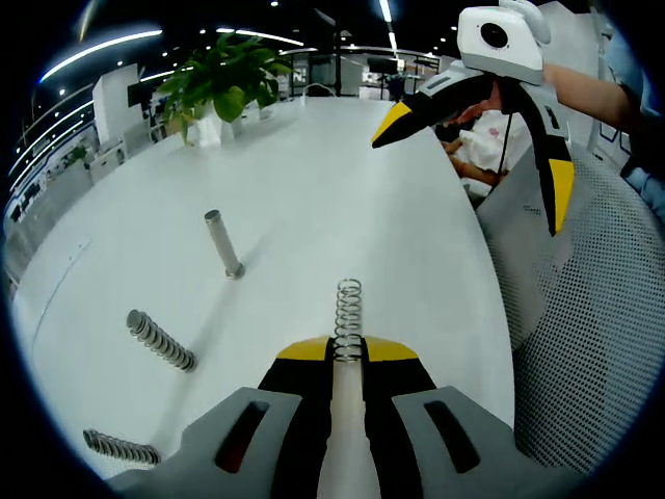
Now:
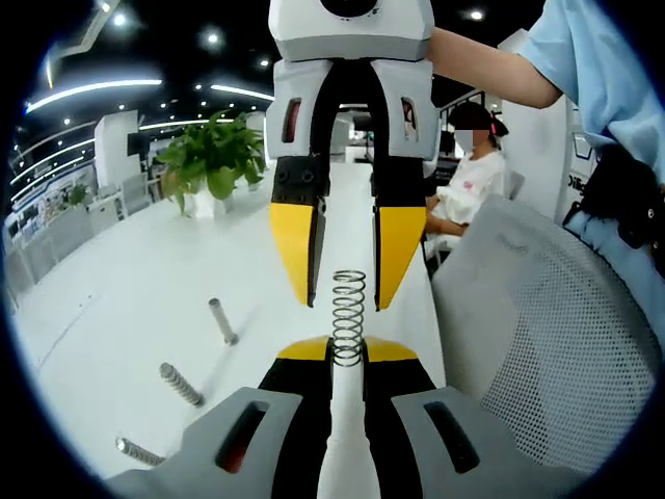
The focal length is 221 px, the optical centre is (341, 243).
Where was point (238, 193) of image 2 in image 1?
[248, 121]
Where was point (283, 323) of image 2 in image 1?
[304, 248]
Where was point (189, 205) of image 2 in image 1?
[193, 133]
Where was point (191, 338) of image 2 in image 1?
[185, 273]
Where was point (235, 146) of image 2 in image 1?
[247, 64]
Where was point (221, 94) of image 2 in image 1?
[228, 36]
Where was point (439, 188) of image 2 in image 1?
[462, 132]
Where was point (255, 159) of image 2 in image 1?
[268, 82]
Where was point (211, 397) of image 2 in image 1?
[207, 353]
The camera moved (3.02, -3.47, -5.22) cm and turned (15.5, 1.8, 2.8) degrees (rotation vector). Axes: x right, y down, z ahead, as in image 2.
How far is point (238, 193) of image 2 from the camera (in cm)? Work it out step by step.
Same point in image 1: (248, 121)
Lens distortion: too large to triangulate
Estimated depth: about 82.5 cm
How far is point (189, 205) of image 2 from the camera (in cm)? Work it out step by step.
Same point in image 1: (193, 133)
Lens distortion: too large to triangulate
Estimated depth: about 54.6 cm
